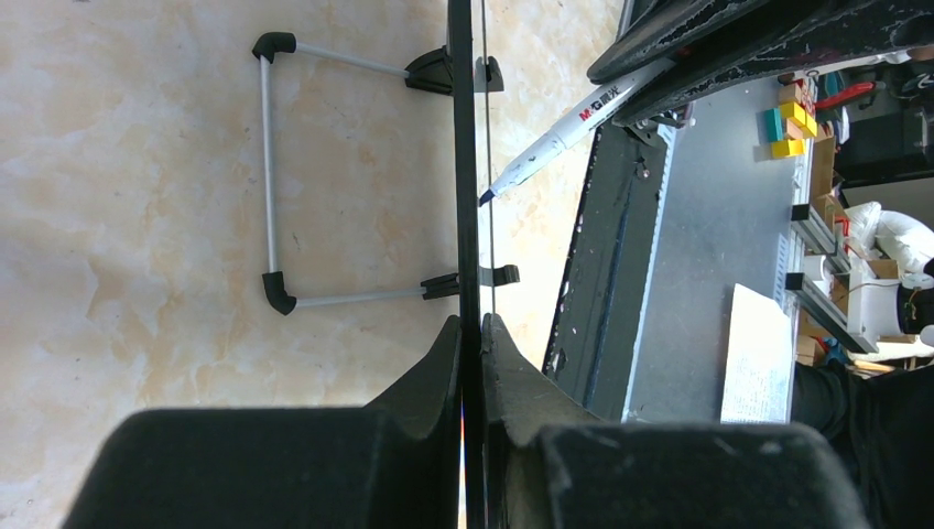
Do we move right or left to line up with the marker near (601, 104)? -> That's right.
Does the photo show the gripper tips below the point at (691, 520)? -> No.
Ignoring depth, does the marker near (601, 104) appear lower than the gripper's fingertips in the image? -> No.
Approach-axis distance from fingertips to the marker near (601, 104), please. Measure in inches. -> Approx. 2.4 inches.
